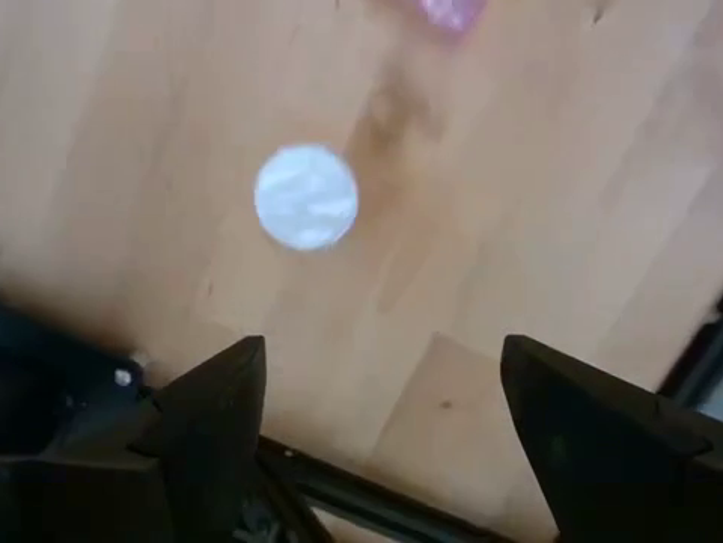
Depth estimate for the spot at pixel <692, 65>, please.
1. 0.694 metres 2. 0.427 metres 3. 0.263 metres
3
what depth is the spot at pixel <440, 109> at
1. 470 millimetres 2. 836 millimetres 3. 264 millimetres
3
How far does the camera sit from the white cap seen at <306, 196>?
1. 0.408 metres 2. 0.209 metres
2
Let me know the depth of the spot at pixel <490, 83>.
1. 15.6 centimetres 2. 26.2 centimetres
2
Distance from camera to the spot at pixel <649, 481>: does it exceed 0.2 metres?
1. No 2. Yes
1
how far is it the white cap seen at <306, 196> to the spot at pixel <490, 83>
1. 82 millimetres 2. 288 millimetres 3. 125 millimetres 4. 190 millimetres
3
